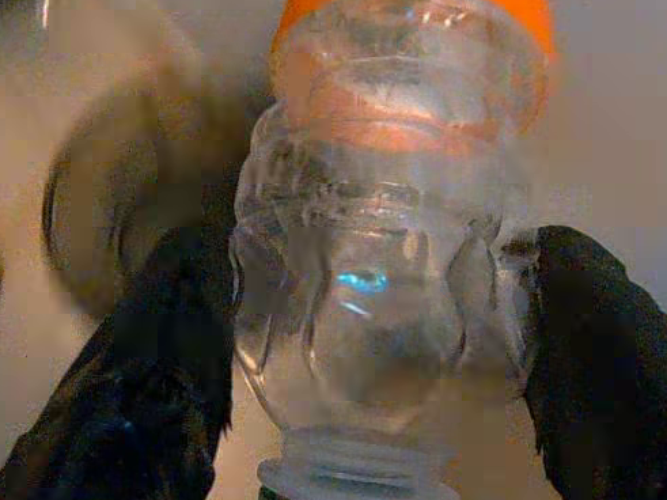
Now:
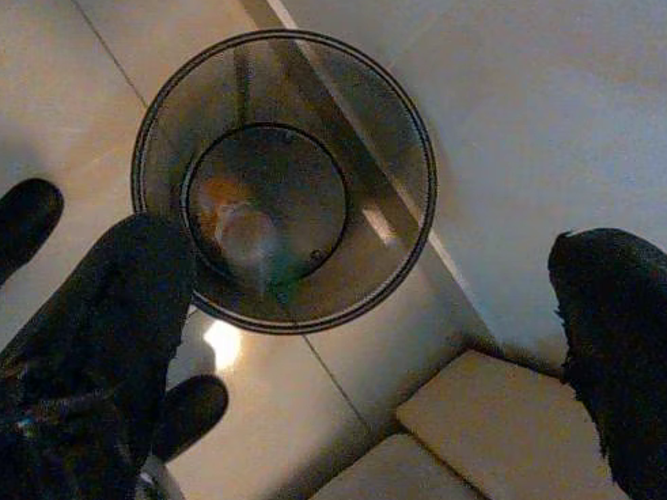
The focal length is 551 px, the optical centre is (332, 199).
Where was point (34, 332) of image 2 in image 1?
on the gripper
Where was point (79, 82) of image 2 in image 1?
[2, 151]
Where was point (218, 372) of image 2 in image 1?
hidden
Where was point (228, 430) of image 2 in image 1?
hidden
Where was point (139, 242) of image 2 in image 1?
on the gripper
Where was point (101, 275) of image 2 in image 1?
on the gripper
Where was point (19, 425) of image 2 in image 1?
on the gripper
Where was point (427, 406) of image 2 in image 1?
hidden
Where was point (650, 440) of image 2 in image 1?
on the gripper
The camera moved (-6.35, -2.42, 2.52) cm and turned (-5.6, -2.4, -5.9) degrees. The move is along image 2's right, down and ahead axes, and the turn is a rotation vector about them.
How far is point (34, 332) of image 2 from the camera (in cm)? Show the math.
In image 1: it moves with the camera, so can't triangulate
Depth by eye ~ 6.7 cm
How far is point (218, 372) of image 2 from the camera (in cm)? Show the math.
In image 1: hidden, so can't triangulate
Depth by eye ~ 65.0 cm
